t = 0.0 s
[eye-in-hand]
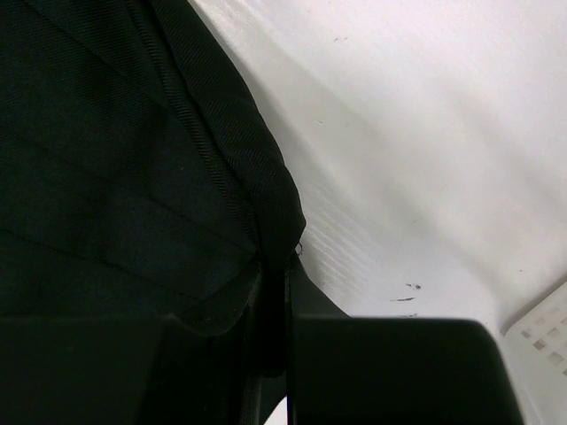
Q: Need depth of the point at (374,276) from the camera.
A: 22.2 cm
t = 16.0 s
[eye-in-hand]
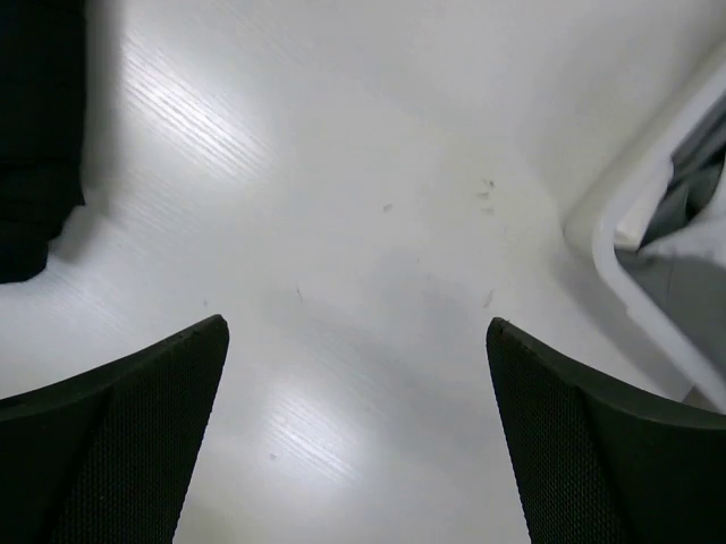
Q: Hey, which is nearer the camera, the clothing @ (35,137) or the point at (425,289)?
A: the clothing @ (35,137)
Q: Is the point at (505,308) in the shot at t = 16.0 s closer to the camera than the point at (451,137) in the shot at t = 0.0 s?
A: no
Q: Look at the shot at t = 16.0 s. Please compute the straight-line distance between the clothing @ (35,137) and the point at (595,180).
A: 41.4 cm
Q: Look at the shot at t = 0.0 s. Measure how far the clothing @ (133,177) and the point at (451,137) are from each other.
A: 17.6 cm
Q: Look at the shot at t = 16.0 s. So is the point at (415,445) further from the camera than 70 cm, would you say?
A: no
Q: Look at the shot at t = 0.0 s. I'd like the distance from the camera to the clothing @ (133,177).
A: 18.1 cm
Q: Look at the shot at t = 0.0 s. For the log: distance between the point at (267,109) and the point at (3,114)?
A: 12.5 cm
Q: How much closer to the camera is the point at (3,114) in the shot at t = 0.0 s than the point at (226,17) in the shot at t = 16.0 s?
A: 15.4 cm
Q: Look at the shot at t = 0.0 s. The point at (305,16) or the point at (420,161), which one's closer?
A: the point at (305,16)
